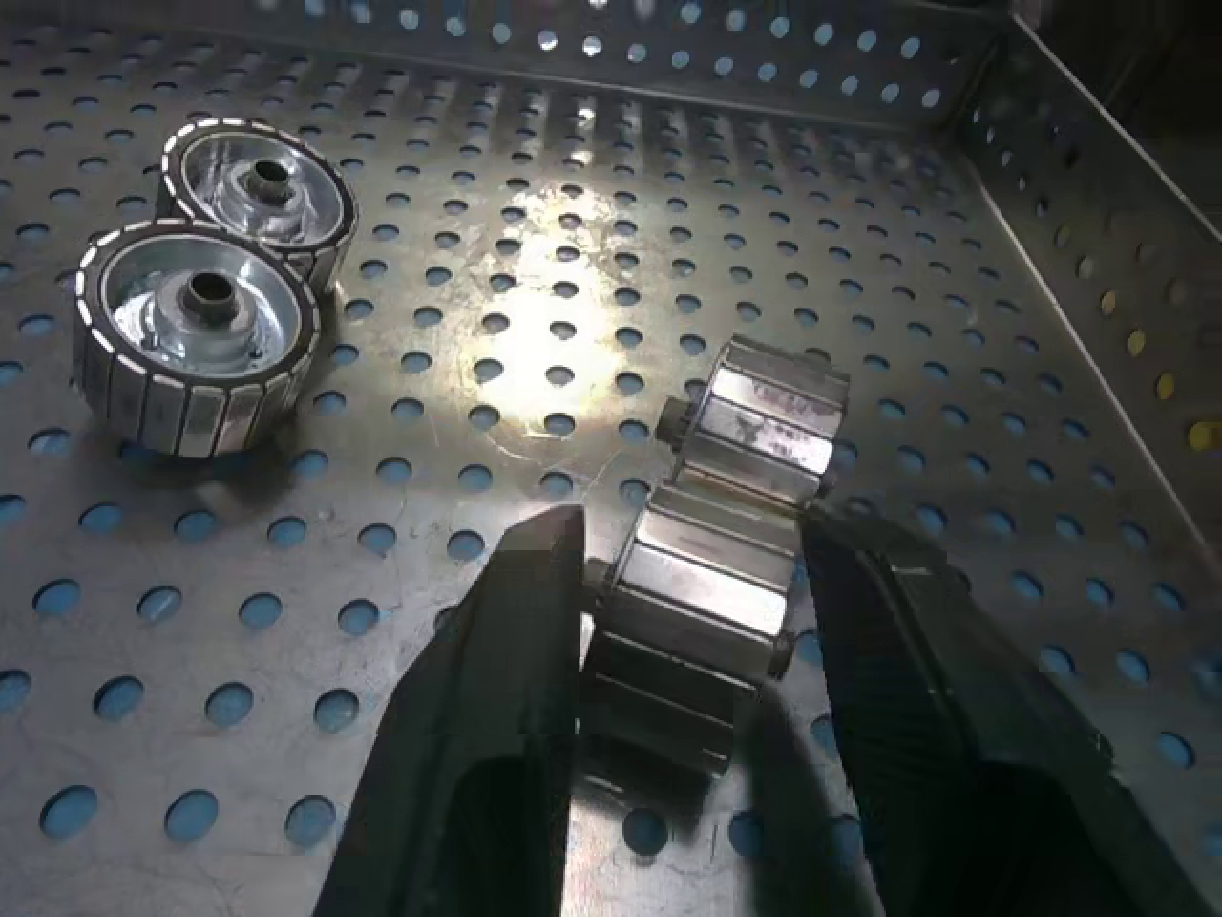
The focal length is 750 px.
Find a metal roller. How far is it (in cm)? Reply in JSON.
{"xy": [197, 325], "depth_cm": 11.9}
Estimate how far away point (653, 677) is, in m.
0.106
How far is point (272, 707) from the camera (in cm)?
10.6
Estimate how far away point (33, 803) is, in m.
0.093
